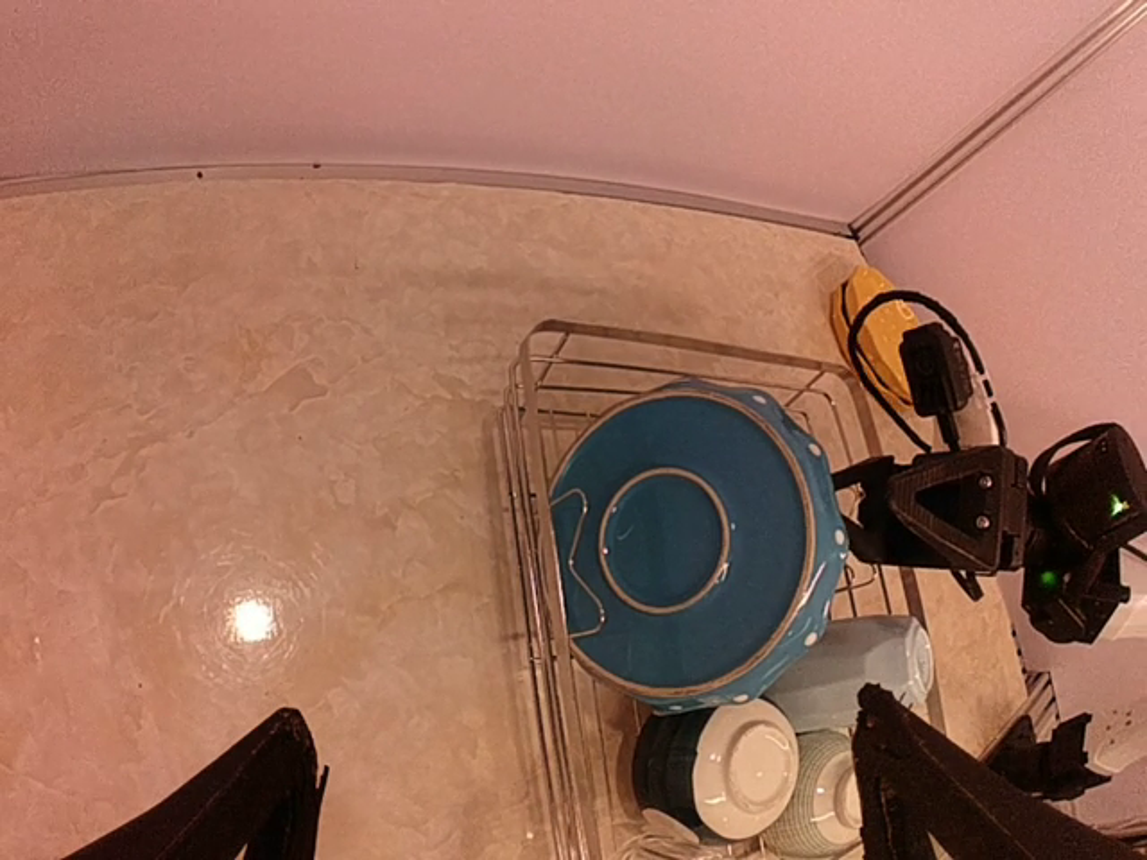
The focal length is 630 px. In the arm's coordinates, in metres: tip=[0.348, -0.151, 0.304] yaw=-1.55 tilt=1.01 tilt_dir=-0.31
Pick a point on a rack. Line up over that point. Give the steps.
Rack: pixel (576, 368)
Spot straight below the gripper: (355, 727)
Gap right in the picture ≈ 0.147 m
Gap up in the picture ≈ 0.278 m
Picture right, in the arm's axes = (cos(yaw), sin(yaw)) = (cos(-1.55), sin(-1.55)) = (0.021, -1.000)
Picture up, in the arm's axes = (-sin(yaw), cos(yaw)) = (1.000, 0.021)
Move = gap right × picture right + gap up × picture up = 0.147 × (0.021, -1.000) + 0.278 × (1.000, 0.021) = (0.281, -0.141) m
Target = tip + move = (0.348, -0.151) + (0.281, -0.141) = (0.629, -0.292) m
Length of the move = √(0.281² + (-0.141)²) = 0.314 m
Lined up before the move (within 0.02 m)? 0.314 ≥ 0.02, so no
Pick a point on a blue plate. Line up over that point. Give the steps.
Blue plate: pixel (699, 527)
Spot straight below the gripper: (355, 727)
Gap right in the picture ≈ 0.158 m
Gap up in the picture ≈ 0.109 m
Picture right, in the arm's axes = (cos(yaw), sin(yaw)) = (cos(-1.55), sin(-1.55)) = (0.021, -1.000)
Picture up, in the arm's axes = (-sin(yaw), cos(yaw)) = (1.000, 0.021)
Move = gap right × picture right + gap up × picture up = 0.158 × (0.021, -1.000) + 0.109 × (1.000, 0.021) = (0.112, -0.156) m
Target = tip + move = (0.348, -0.151) + (0.112, -0.156) = (0.460, -0.307) m
Length of the move = √(0.112² + (-0.156)²) = 0.192 m
Lined up before the move (within 0.02 m)? 0.192 ≥ 0.02, so no
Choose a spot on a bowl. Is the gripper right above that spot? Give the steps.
Bowl: pixel (714, 769)
Spot straight below the gripper: (355, 727)
Gap right in the picture ≈ 0.192 m
Gap up in the picture ≈ -0.026 m
Picture right, in the arm's axes = (cos(yaw), sin(yaw)) = (cos(-1.55), sin(-1.55)) = (0.021, -1.000)
Picture up, in the arm's axes = (-sin(yaw), cos(yaw)) = (1.000, 0.021)
Move = gap right × picture right + gap up × picture up = 0.192 × (0.021, -1.000) + (-0.026) × (1.000, 0.021) = (-0.022, -0.193) m
Target = tip + move = (0.348, -0.151) + (-0.022, -0.193) = (0.326, -0.344) m
Length of the move = √((-0.022)² + (-0.193)²) = 0.194 m
Lined up (within 0.02 m)? 0.194 ≥ 0.02, so no
